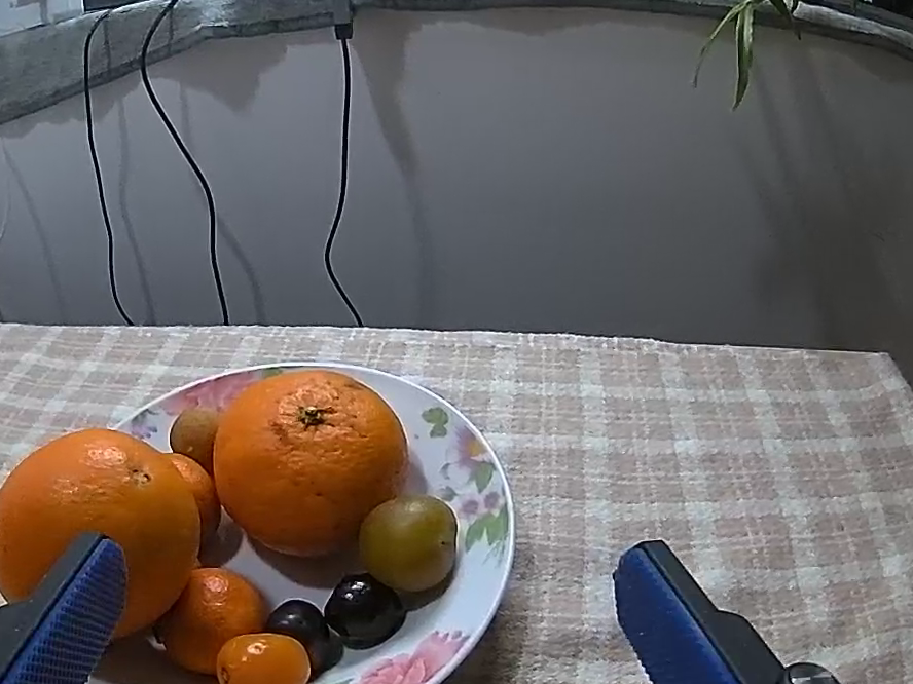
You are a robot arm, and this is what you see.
Which vertical rule-of-thirds line is the checked cloth at (671, 459) nearer to: left or right? Answer in JSON. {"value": "right"}
Two claims: the green plum is to the left of the small mandarin at (214, 618), or the green plum is to the right of the small mandarin at (214, 618), from the camera's view. Which direction appears in the false claim: left or right? Answer in JSON. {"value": "left"}
Which side of the green plum needs a block so the small mandarin at (214, 618) can't slide sideways into it, right or left, from the camera's view? Answer in JSON. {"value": "left"}
If objects were handed over in order from the top of the image to the bottom, which of the kumquat or the small brown fruit at (195, 428) would be handed over last? Answer in JSON. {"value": "the kumquat"}
